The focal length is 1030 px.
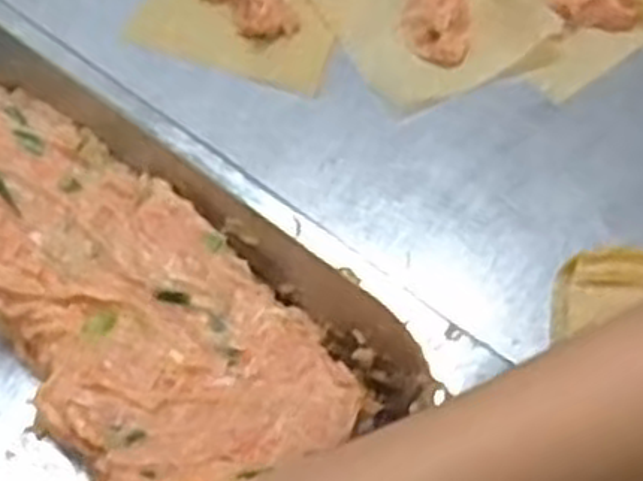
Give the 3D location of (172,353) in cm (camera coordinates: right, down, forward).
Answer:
(-6.4, 4.9, 44.3)

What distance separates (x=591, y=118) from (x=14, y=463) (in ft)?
1.144

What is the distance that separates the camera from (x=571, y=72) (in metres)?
0.590

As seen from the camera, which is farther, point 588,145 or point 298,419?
point 588,145

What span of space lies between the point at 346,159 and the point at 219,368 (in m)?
0.159

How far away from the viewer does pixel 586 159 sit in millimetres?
554

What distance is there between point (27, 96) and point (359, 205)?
17.4cm

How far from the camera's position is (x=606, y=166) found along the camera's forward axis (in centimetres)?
55.3

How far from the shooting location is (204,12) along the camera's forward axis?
1.989 ft

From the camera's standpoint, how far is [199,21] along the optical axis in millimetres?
602

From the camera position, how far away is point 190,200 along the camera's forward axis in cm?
47.3

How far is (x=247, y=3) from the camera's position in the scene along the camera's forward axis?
0.594m

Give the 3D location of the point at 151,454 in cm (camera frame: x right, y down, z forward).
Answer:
(-6.9, 8.7, 41.8)

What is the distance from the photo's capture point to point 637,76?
0.588m

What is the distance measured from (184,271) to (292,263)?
0.156ft

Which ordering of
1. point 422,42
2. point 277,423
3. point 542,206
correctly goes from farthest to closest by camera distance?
point 422,42
point 542,206
point 277,423

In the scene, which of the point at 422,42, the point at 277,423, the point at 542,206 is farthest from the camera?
the point at 422,42

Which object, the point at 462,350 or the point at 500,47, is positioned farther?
the point at 500,47

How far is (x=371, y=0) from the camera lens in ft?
2.014

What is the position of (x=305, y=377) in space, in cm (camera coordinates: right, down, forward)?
(-0.7, 5.7, 43.0)

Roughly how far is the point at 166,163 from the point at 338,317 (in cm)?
10.6

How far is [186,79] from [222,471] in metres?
0.252
